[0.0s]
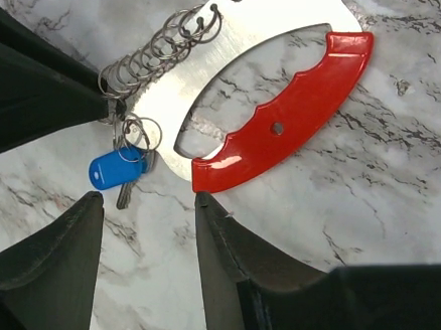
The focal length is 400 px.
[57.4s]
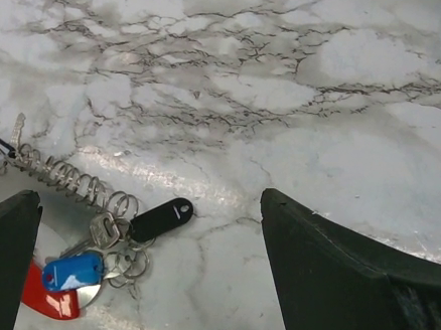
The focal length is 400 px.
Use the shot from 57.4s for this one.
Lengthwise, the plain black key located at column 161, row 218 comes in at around 2 in.
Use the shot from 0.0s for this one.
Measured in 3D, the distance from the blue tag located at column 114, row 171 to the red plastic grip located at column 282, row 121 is 4 in.
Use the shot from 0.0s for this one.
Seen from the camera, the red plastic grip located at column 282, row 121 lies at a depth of 8 in.
